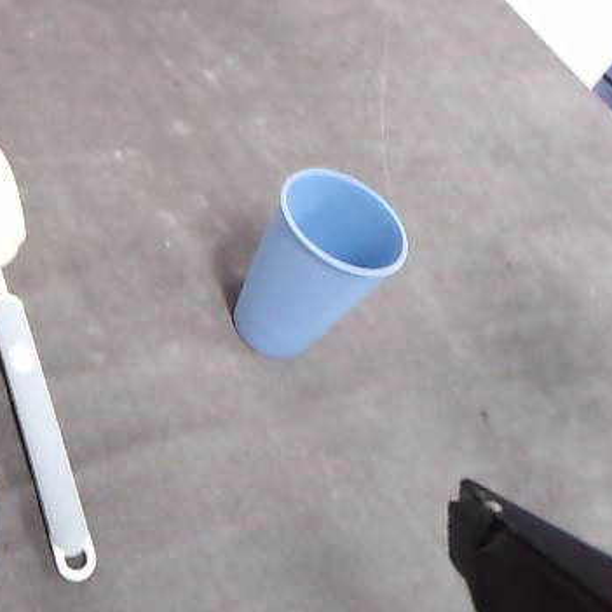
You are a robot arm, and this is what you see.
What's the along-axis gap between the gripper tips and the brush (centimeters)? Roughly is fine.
29
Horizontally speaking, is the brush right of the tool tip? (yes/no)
No
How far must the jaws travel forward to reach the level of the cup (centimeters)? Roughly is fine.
30
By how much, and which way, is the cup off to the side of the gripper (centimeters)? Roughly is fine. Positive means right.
5
